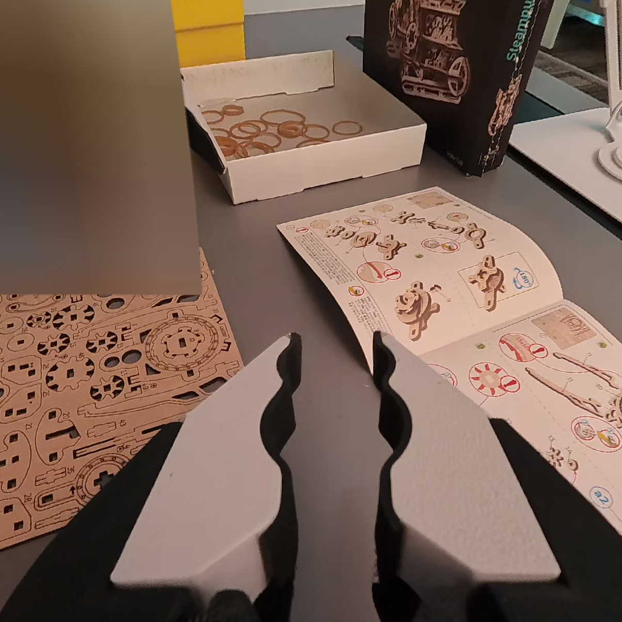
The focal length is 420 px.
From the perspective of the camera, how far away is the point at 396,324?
0.232 meters

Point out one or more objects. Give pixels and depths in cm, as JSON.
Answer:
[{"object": "dark model kit box", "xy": [453, 11], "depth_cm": 33.4}, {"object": "open instruction booklet", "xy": [517, 360], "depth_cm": 22.2}, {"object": "white shallow box", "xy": [383, 145], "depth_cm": 35.4}]

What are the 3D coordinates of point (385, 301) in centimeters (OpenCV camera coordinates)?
(4.5, -0.2, 24.0)

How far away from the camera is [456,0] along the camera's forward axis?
328 millimetres

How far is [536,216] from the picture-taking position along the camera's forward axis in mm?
324

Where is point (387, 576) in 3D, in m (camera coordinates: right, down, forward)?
(0.031, 0.106, 0.147)

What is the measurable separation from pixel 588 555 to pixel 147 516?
74 mm

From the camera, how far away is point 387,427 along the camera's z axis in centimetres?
10.4

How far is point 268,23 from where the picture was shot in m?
0.664

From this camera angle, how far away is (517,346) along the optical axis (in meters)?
0.229

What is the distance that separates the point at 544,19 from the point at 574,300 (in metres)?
0.191

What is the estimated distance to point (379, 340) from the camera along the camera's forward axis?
12.7 cm

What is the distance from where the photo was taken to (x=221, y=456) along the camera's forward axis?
83 millimetres
